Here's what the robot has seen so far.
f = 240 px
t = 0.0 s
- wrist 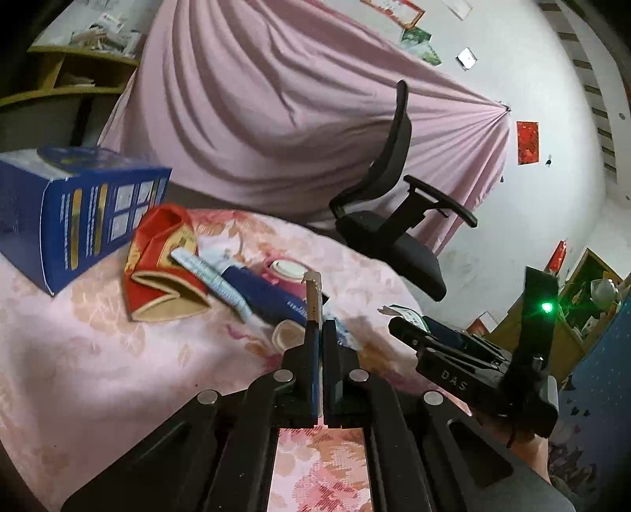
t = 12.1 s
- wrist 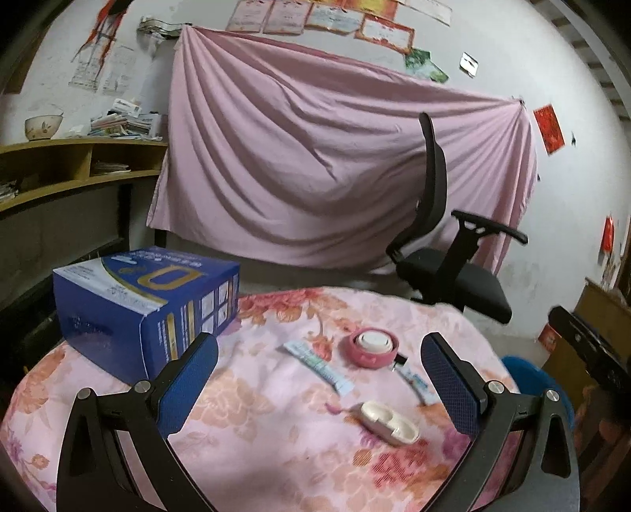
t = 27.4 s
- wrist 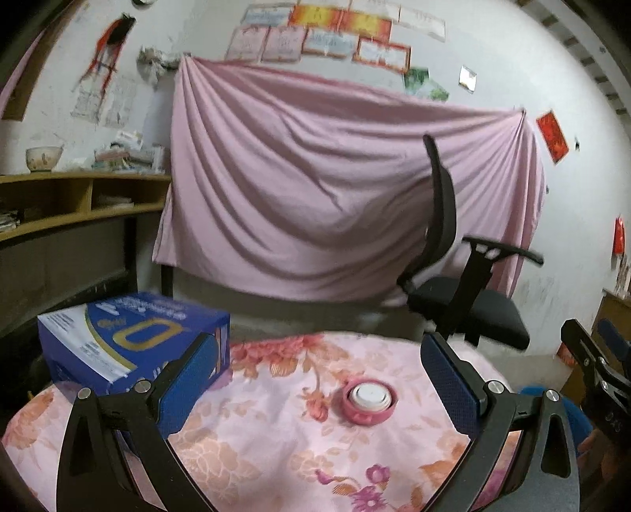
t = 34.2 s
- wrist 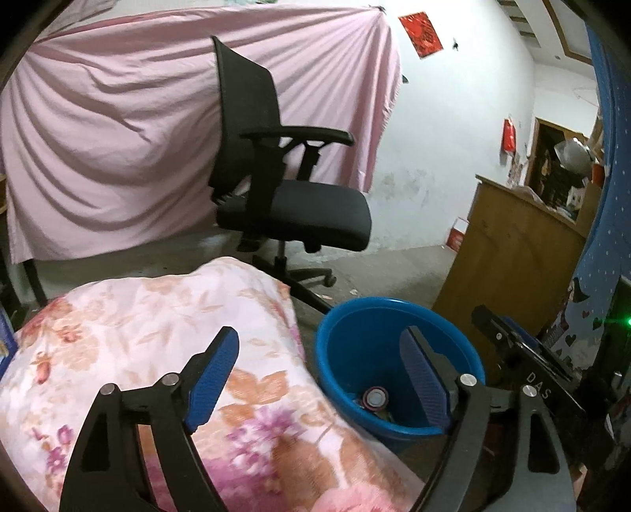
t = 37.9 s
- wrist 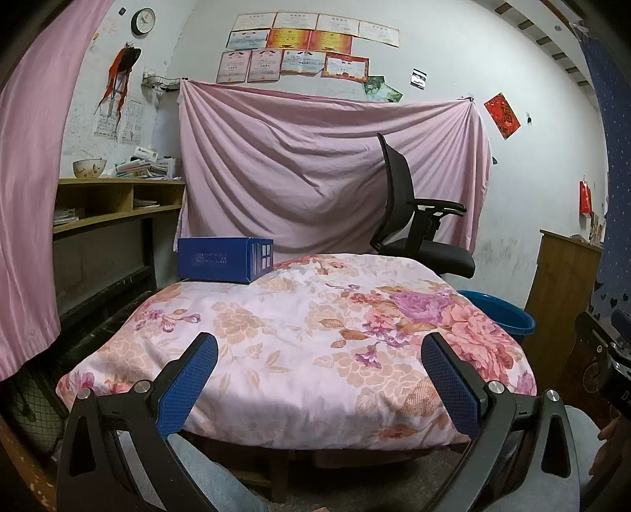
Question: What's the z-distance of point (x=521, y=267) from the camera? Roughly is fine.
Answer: 60 inches.

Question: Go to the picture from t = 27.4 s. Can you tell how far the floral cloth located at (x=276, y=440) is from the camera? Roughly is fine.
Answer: 6 inches.

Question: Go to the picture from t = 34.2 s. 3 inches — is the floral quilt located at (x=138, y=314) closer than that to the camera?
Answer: No.

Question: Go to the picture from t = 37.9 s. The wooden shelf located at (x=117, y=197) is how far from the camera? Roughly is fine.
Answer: 28 inches.

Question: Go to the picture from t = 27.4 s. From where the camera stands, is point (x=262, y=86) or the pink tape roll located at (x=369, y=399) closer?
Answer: The pink tape roll located at (x=369, y=399).

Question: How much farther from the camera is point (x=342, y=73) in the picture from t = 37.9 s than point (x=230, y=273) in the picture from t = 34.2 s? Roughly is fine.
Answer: 33 inches.

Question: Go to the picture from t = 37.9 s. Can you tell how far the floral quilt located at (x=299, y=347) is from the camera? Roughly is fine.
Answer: 10 inches.

